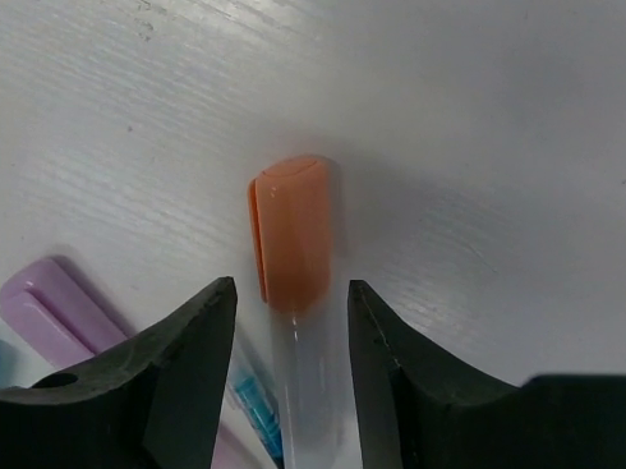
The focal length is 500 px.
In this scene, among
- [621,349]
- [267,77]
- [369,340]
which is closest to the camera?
[369,340]

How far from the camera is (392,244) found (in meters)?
0.157

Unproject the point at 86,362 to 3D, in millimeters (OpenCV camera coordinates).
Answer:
(-39, 22, 86)

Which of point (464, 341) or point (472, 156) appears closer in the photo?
point (472, 156)

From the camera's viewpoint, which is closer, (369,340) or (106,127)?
(369,340)

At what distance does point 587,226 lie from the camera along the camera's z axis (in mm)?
152

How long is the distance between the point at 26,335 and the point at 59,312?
0.042 ft

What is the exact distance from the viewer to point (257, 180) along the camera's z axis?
5.30 inches

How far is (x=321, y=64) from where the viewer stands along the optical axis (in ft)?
0.445

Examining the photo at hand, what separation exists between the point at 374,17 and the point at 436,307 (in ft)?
0.300

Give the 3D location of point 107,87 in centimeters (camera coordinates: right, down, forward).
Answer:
(-5.8, -4.2, 14.0)

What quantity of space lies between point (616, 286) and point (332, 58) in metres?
0.115

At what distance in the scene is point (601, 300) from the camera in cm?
16.2

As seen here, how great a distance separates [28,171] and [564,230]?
0.540 feet

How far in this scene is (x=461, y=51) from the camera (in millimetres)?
133

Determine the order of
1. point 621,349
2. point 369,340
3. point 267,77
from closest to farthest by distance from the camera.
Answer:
point 369,340 → point 267,77 → point 621,349

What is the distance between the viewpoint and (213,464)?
195 mm

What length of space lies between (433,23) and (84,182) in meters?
0.111

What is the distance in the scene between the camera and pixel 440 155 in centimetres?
14.5

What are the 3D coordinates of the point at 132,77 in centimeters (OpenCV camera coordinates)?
(-5.1, -4.4, 13.9)

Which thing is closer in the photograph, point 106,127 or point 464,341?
point 106,127

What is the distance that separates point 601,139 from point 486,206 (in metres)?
0.036

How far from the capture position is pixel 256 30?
0.133 metres
